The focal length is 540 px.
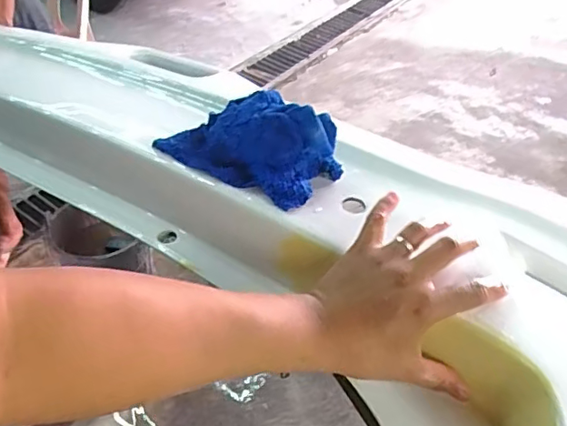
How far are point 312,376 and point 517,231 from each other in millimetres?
1135

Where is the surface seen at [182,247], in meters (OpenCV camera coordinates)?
(-0.108, 0.036, 0.576)

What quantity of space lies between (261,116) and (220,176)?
0.073m

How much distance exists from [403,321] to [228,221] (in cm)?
21.4

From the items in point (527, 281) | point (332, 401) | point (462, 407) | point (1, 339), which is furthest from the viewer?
point (332, 401)

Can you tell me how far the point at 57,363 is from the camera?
0.306 metres

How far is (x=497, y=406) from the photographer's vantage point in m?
0.454

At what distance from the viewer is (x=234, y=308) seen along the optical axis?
1.300ft

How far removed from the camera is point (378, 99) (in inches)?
113.08

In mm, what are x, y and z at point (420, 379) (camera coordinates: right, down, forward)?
(112, 137, 458)

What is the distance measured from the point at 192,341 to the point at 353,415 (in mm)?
1274

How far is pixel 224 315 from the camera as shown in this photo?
1.263 ft

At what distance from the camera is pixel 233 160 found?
1.798ft

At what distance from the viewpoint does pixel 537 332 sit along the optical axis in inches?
20.67

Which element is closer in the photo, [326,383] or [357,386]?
[357,386]

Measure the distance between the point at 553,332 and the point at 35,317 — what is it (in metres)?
0.450

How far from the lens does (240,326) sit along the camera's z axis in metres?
0.386

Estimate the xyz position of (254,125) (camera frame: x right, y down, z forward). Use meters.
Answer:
(-0.029, -0.087, 0.540)

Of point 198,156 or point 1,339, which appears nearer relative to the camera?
point 1,339

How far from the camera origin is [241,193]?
0.535 meters

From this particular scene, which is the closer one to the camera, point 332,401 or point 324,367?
point 324,367

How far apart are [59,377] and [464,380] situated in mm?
325

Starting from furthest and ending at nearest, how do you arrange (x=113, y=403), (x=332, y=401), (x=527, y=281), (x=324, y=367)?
(x=332, y=401), (x=527, y=281), (x=324, y=367), (x=113, y=403)
